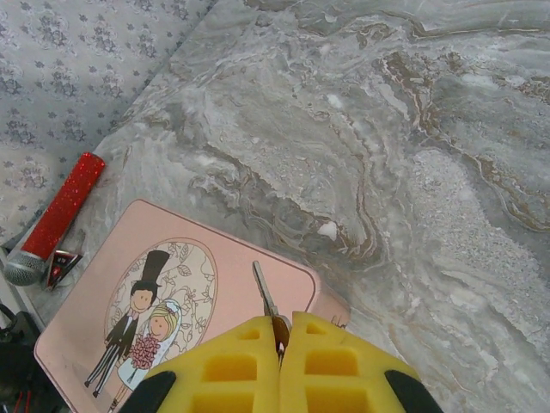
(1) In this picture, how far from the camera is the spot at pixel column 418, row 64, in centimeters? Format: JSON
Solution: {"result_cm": 39.2}
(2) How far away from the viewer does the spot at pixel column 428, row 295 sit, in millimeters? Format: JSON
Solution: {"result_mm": 270}
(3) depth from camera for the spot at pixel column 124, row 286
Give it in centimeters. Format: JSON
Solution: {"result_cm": 30.4}
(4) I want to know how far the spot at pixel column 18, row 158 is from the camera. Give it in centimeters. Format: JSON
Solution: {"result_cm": 60.5}
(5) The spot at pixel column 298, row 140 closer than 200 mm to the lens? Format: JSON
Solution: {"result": false}
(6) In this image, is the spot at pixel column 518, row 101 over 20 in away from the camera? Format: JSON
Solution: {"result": false}
